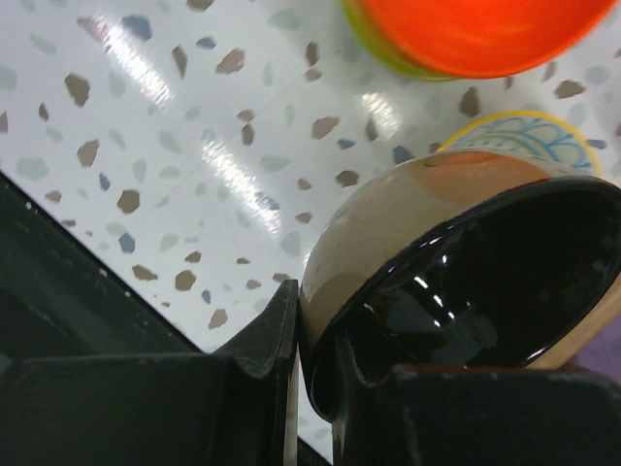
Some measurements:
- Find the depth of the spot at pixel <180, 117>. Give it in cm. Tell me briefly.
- About 25.4 cm from the camera.
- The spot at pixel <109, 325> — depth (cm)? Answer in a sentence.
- Its depth is about 29.7 cm.
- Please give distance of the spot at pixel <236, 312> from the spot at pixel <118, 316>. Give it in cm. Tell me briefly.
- About 9.1 cm apart.
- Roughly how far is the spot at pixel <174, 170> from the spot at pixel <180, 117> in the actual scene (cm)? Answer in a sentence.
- The distance is about 3.6 cm.
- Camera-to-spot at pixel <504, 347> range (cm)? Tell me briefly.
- About 15.5 cm from the camera.
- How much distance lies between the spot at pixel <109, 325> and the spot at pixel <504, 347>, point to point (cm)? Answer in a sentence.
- I'd say 28.0 cm.
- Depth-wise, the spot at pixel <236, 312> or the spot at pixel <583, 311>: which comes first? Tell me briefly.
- Should be the spot at pixel <583, 311>.
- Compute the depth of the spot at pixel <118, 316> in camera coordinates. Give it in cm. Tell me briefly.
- Maybe 29.6 cm.
